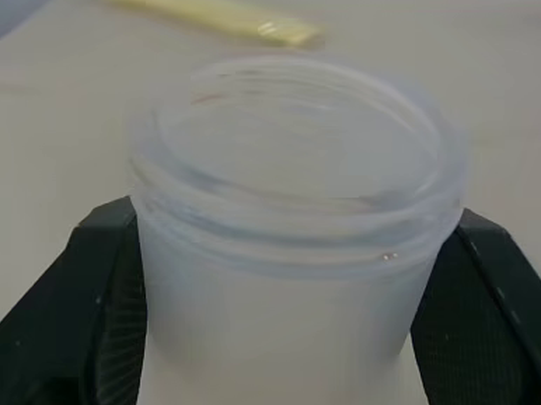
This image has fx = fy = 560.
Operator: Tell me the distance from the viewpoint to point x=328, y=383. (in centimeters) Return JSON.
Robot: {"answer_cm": 8.2}
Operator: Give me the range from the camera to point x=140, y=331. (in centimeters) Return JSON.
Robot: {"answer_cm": 8.1}
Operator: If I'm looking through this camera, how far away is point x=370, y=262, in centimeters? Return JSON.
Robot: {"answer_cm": 6.8}
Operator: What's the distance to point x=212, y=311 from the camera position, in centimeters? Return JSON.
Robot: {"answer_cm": 7.4}
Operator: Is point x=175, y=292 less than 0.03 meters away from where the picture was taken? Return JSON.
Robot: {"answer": false}
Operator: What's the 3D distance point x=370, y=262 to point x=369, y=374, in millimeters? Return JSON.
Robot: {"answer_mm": 26}
